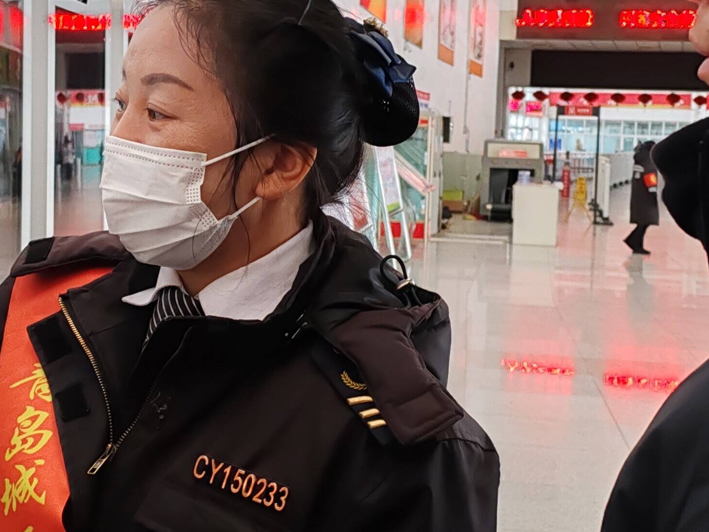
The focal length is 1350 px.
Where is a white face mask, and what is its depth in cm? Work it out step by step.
Position in the image: (163, 201)
Endpoints: (102, 154), (216, 244)
Size in pixels = sqrt((216 - 102)**2 + (244 - 154)**2) = 145 px
Actual size ~ 12.8 cm
Distance = focal length * actual size / size in pixels = 1350 * 12.8 / 145 = 119.2 cm
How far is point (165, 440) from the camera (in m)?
1.057
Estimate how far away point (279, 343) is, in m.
1.090
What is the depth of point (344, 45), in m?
1.232
